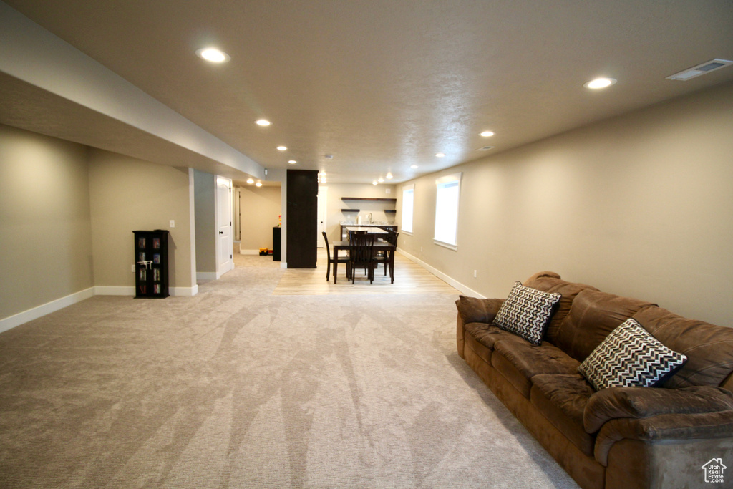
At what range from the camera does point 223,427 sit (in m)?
2.18

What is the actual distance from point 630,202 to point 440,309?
2.76 meters

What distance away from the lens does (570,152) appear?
3412mm

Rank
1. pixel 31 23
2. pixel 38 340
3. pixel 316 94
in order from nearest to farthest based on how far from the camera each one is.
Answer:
pixel 31 23 < pixel 316 94 < pixel 38 340

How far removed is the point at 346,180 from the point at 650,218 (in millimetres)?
8158

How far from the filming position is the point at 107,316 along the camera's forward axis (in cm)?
414

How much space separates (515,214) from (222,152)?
13.5 feet

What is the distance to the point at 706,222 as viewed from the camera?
2.17m

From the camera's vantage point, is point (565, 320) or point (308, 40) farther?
point (565, 320)

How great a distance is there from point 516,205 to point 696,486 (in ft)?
11.1

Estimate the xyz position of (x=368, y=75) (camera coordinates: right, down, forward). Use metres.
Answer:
(0.01, -1.11, 2.13)

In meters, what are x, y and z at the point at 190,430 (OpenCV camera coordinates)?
(-1.16, 1.22, 2.14)

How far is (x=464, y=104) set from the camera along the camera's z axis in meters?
2.65

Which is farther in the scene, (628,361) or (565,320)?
(565,320)

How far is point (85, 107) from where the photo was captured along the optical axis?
2.05m

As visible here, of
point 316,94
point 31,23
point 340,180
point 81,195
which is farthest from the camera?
point 340,180

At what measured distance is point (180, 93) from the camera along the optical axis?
2.57 meters

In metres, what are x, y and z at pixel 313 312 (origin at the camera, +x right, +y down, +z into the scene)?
(-0.74, 0.96, 4.59)

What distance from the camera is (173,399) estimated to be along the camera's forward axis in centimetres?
247

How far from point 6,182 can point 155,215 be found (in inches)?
65.4

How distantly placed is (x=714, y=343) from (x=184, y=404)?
3.38 m

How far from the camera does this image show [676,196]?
2363mm
